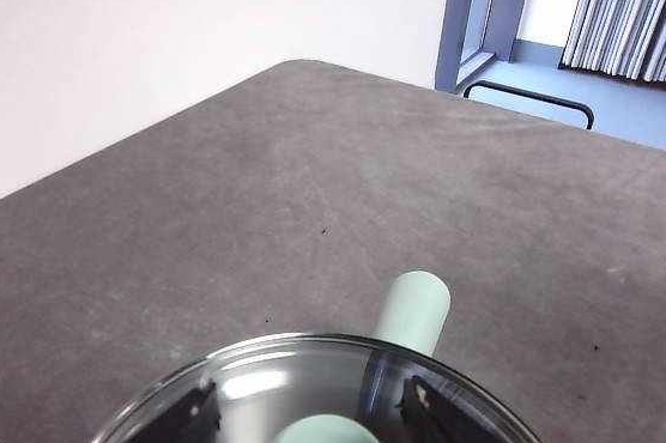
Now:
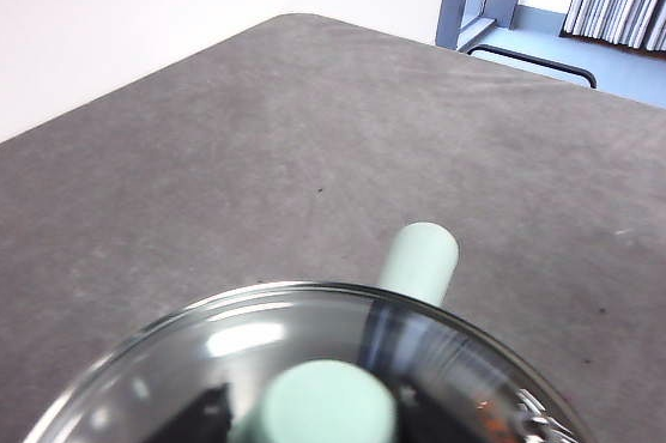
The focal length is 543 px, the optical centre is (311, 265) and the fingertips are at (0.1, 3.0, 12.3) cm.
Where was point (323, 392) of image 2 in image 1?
out of view
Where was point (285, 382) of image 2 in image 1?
[290, 435]
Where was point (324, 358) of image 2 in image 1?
[325, 412]
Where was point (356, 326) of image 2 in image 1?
[356, 373]
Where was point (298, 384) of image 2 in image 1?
[302, 438]
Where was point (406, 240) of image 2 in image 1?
[401, 288]
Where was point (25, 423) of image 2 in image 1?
out of view
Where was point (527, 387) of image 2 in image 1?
[512, 433]
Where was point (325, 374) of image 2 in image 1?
[325, 428]
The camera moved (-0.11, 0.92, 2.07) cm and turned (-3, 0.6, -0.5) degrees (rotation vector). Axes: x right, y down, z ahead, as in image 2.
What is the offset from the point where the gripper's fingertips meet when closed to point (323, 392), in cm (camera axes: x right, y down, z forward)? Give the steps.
Match in image 1: out of view, so can't triangulate
Depth ≈ 10.6 cm
Right of the camera = (x − centre x) × depth ÷ focal length = (323 − 311) × 10.6 ÷ 543 = 0.2 cm
Down from the camera = (y − centre y) × depth ÷ focal length = (392 − 265) × 10.6 ÷ 543 = 2.5 cm
Offset = (right, down, depth) − fingertips = (0.2, 2.5, 10.6) − (0.1, 3.0, 12.3) = (0.1, -0.5, -1.7) cm
Between the fingers? maybe
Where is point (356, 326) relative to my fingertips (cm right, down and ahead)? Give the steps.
Match in image 1: (356, 373)
Lens distortion: small
With the camera's turn undone = (356, 373) rotated by (3, -0.6, 0.5) degrees = (349, 344)
Shift in y = 344 − 326 = 18 px
Pixels from centre = 344 − 265 = 79 px
Depth = (focal length × move down − pixels from centre × move ahead) ÷ shift = (543 × 0.92 − 79 × 2.07) ÷ 18 = (499.56 − 163.53) ÷ 18 = 336.03 ÷ 18 = 18.7 cm
Right of the camera = (x − centre x) × depth ÷ focal length = (356 − 311) × 18.7 ÷ 543 = 1.5 cm
Down from the camera = (y − centre y) × depth ÷ focal length = (326 − 265) × 18.7 ÷ 543 = 2.1 cm
Offset = (right, down, depth) − fingertips = (1.5, 2.1, 18.7) − (0.1, 3.0, 12.3) = (1.4, -0.9, 6.4) cm
Between the fingers? no
